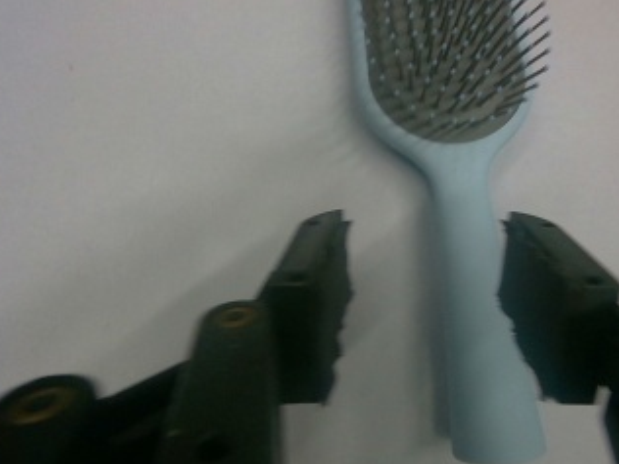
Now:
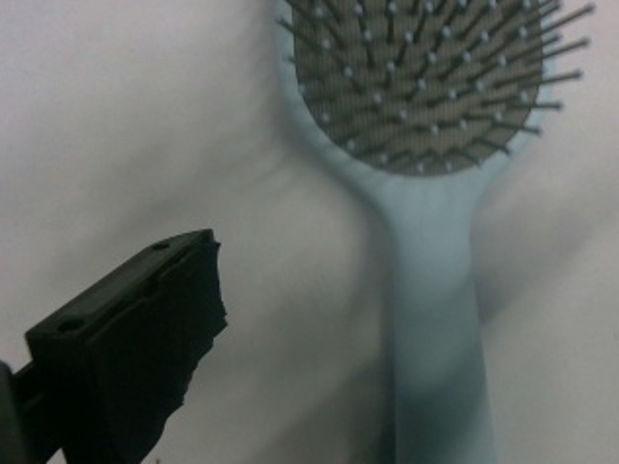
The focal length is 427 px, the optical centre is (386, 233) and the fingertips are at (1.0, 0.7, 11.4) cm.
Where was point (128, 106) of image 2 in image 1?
[248, 108]
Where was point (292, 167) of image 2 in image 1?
[362, 151]
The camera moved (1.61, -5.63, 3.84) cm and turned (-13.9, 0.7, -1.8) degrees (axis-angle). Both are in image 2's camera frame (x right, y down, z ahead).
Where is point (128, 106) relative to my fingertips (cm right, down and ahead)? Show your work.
Same point in image 1: (248, 108)
Lens distortion: small
Without the rotation = (248, 108) rotated by (13.9, -0.7, 1.8) degrees = (233, -22)
Parallax in y = -22 − 106 = -128 px
Pixels from centre = -22 − 233 = -255 px
Depth = (focal length × move down − pixels from centre × move ahead) ÷ parallax = (427 × (-5.63) − (-255) × 3.84) ÷ (-128) = (-2404.01 − (-979.2)) ÷ (-128) = -1424.81 ÷ (-128) = 11.1 cm
Right of the camera = (x − centre x) × depth ÷ focal length = (128 − 386) × 11.1 ÷ 427 = -6.7 cm
Down from the camera = (y − centre y) × depth ÷ focal length = (106 − 233) × 11.1 ÷ 427 = -3.3 cm
From the fingertips = (right, down, depth) − fingertips = (-6.7, -3.3, 11.1) − (1.0, 0.7, 11.4) = (-7.7, -4.0, -0.3) cm
Between the fingers? no
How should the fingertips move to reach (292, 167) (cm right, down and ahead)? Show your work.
Same point in image 1: (362, 151)
Lens distortion: small
Without the rotation = (362, 151) rotated by (13.9, -0.7, 1.8) degrees = (359, 35)
Parallax in y = 35 − 167 = -132 px
Pixels from centre = 35 − 233 = -198 px
Depth = (focal length × move down − pixels from centre × move ahead) ÷ parallax = (427 × (-5.63) − (-198) × 3.84) ÷ (-132) = (-2404.01 − (-760.32)) ÷ (-132) = -1643.69 ÷ (-132) = 12.5 cm
Right of the camera = (x − centre x) × depth ÷ focal length = (292 − 386) × 12.5 ÷ 427 = -2.8 cm
Down from the camera = (y − centre y) × depth ÷ focal length = (167 − 233) × 12.5 ÷ 427 = -1.9 cm
From the fingertips = (right, down, depth) − fingertips = (-2.8, -1.9, 12.5) − (1.0, 0.7, 11.4) = (-3.8, -2.6, 1.1) cm
Between the fingers? no
